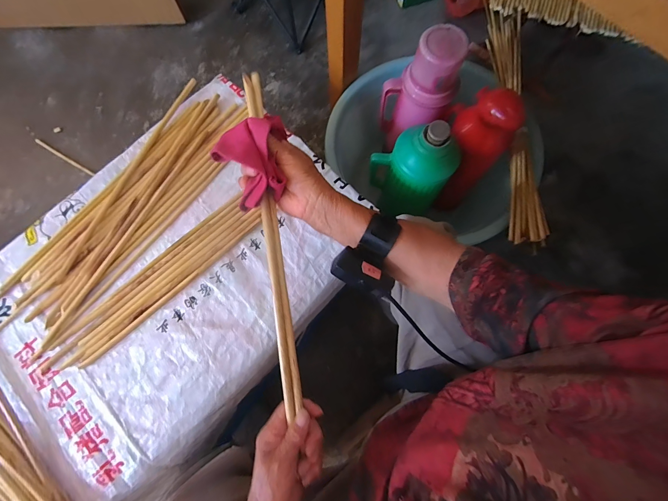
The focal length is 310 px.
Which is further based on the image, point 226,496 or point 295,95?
point 295,95

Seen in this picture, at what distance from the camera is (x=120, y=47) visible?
0.986 m

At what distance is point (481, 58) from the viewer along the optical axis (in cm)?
92.9

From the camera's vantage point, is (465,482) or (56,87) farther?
(56,87)

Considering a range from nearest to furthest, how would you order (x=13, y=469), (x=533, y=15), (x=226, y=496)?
(x=226, y=496)
(x=13, y=469)
(x=533, y=15)

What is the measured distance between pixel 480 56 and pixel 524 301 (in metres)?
0.958

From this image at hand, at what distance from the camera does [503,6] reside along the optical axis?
0.631 m

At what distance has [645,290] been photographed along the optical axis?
713 millimetres

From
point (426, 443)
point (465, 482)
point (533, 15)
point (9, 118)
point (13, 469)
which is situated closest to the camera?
point (465, 482)

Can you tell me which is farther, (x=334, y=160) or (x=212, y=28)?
(x=212, y=28)

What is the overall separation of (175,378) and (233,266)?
0.642 feet

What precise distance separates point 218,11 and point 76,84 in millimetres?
497

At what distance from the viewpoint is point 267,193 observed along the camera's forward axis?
0.364m

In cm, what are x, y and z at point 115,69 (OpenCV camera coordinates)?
(-68.1, -56.2, 96.4)

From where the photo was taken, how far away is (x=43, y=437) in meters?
0.467

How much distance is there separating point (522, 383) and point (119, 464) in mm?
555

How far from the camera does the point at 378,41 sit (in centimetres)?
96.9

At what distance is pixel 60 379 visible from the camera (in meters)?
0.491

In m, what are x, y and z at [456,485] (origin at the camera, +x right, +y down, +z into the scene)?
(0.091, 0.176, 0.231)

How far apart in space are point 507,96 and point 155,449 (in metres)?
0.790

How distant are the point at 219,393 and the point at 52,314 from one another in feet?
0.999

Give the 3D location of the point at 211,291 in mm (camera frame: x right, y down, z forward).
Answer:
(-207, 70, 522)

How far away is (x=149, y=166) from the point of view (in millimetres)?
563
